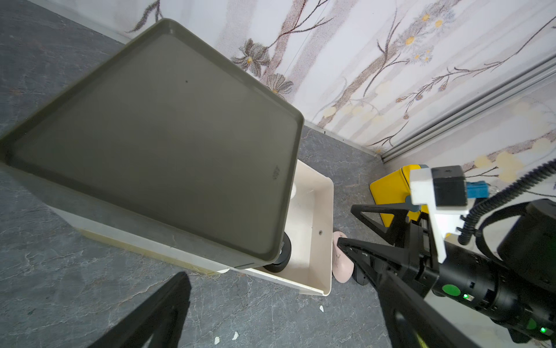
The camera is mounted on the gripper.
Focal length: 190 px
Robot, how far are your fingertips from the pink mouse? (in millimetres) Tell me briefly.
The gap between the jaw tips and the pink mouse is about 411 mm.
